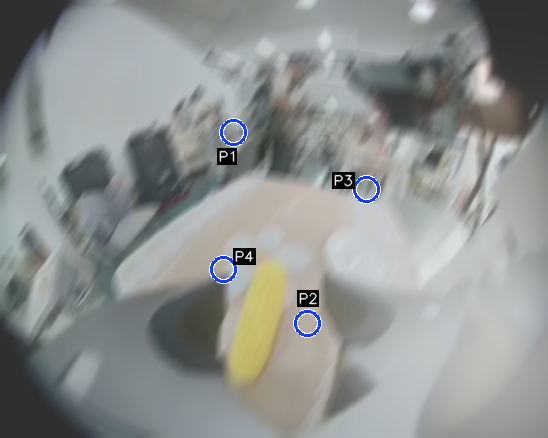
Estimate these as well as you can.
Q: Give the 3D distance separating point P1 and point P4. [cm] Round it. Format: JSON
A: {"answer_cm": 364}
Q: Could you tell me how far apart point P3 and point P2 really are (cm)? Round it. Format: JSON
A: {"answer_cm": 259}
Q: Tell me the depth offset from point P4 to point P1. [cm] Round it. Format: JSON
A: {"answer_cm": 270}
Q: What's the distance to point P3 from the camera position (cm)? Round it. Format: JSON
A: {"answer_cm": 209}
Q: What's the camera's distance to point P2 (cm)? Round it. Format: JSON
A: {"answer_cm": 15}
